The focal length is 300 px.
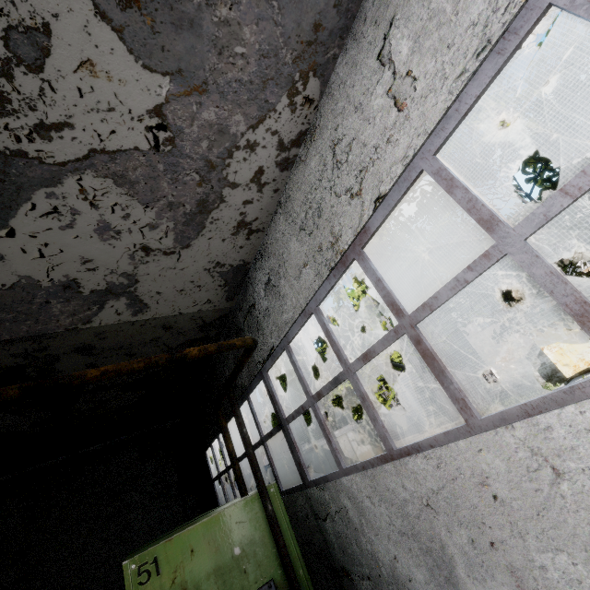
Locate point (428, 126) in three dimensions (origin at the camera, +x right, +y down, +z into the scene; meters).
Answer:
(1.29, -1.63, 2.86)

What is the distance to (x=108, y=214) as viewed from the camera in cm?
410

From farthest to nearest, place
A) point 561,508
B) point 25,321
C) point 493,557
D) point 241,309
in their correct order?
point 241,309 → point 25,321 → point 493,557 → point 561,508

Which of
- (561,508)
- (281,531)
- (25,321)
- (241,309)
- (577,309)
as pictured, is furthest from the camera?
(241,309)

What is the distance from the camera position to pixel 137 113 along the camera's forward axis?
3287mm

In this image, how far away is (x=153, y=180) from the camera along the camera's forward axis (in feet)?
13.0

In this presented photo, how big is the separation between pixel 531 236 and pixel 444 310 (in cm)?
415

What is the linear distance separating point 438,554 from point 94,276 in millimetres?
6109

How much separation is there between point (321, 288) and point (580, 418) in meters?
3.12

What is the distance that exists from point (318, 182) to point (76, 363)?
6.63m

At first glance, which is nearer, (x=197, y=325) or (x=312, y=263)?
(x=312, y=263)

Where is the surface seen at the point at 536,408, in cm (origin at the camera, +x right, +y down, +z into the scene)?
(199, 94, 243)

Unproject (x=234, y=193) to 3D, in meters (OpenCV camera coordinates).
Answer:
(-0.96, -1.62, 4.70)

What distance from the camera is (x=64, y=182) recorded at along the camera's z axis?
3.54 m

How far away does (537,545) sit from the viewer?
98.6 inches

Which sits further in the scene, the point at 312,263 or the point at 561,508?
the point at 312,263

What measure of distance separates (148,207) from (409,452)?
188 inches

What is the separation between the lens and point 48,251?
4.18 m

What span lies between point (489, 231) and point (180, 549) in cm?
494

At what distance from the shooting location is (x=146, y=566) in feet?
11.3

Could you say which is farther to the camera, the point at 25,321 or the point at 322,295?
the point at 25,321

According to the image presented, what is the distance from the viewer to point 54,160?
3318 millimetres

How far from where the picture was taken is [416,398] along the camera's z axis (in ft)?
65.2
